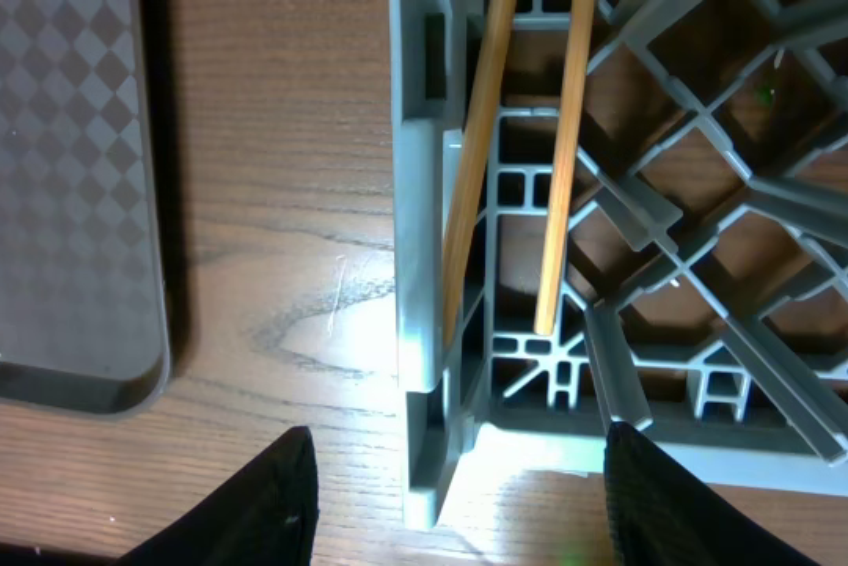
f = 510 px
### Would a move to the left bring the gripper in line with the wooden chopstick @ (578, 47)? Write 1 for yes and 0 for no.
0

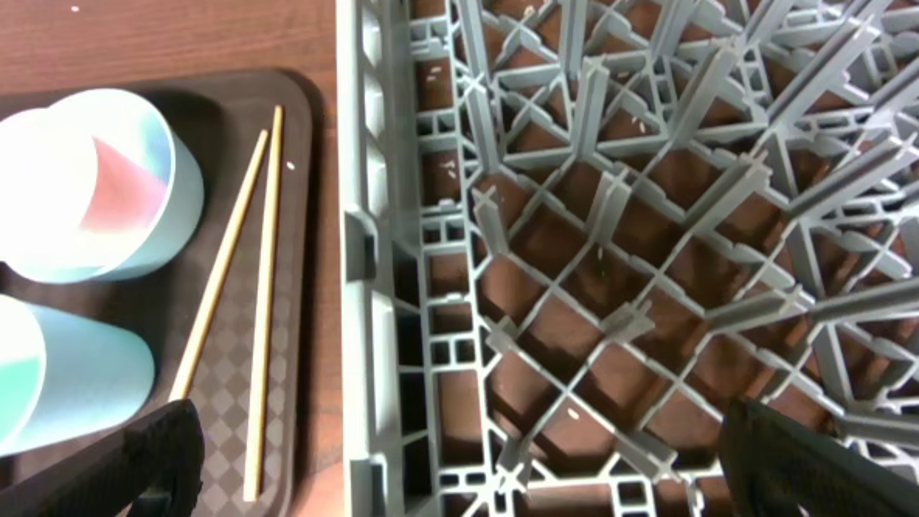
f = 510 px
### Would a move to the left bring the gripper in line with the light-blue cup @ (62, 368)? Write 1 for yes and 0 for no.
1

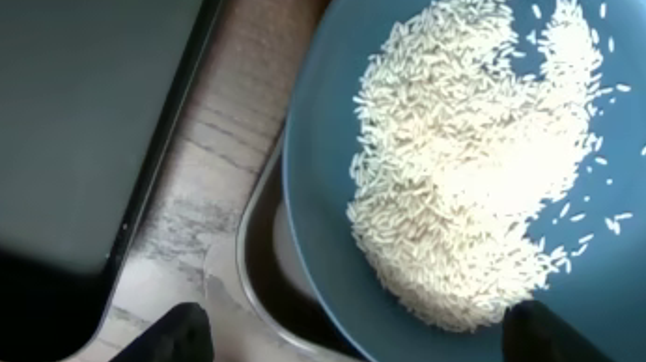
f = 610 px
### Would a move to the left bring the gripper in line with the rice @ (477, 139)? Write 1 for yes and 0 for no.
0

